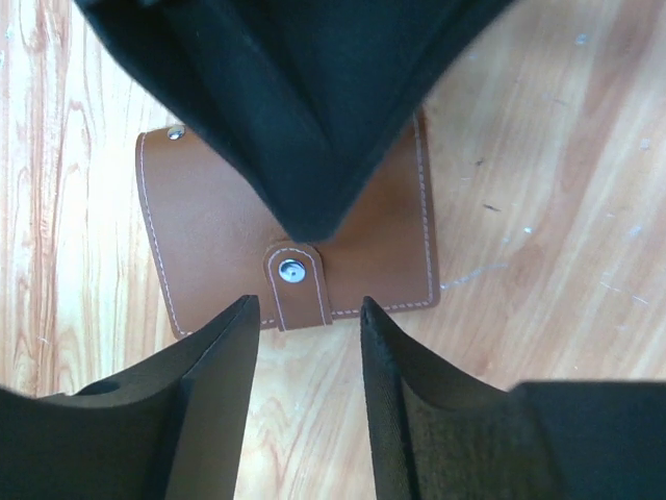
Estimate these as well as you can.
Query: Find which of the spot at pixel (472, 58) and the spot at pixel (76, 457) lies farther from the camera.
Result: the spot at pixel (472, 58)
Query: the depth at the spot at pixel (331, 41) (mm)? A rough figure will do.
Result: 80 mm
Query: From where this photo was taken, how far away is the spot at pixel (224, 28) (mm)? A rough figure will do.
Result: 82 mm
